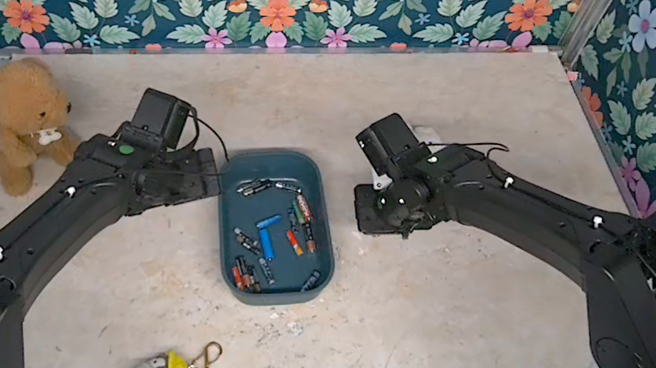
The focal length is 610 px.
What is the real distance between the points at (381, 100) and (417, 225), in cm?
38.0
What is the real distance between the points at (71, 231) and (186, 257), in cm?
31.1
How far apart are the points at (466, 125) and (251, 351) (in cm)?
56.5
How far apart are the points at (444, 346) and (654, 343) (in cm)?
44.0
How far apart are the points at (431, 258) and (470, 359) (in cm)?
15.5
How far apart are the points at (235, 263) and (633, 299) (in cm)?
57.2
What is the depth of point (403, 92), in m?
1.179
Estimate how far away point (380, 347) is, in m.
0.867
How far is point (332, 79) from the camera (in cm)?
119.7
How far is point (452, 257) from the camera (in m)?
0.951
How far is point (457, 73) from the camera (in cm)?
120.7
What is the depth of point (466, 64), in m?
1.229
